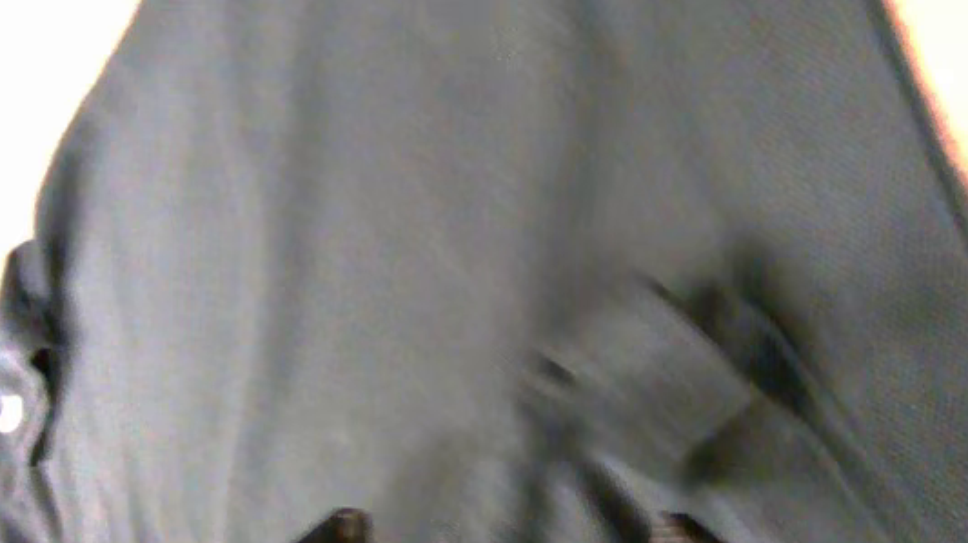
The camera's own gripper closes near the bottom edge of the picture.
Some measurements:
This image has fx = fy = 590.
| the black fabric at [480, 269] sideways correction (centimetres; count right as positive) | -0.8 |
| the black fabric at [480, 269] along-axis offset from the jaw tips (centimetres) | 5.9 |
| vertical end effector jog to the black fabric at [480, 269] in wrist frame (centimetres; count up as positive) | 2.5 |
